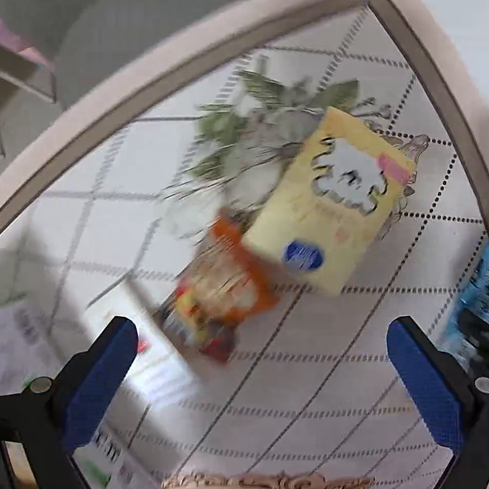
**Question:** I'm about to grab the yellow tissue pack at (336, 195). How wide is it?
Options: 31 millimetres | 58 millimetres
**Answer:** 58 millimetres

